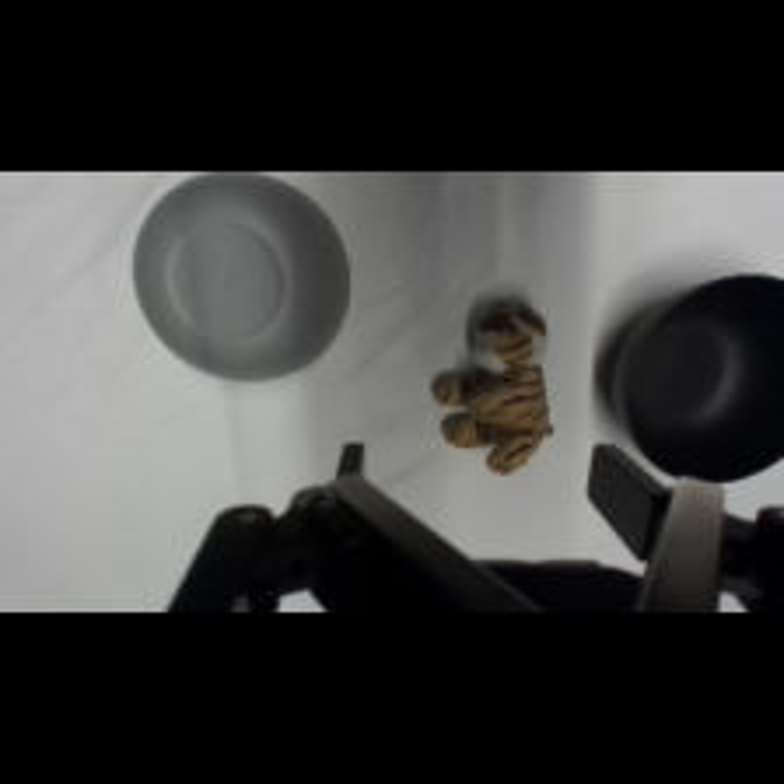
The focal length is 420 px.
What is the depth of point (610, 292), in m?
0.389
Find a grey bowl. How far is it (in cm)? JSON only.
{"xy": [239, 274], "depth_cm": 31.0}
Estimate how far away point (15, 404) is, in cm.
37.8
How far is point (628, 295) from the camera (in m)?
0.391
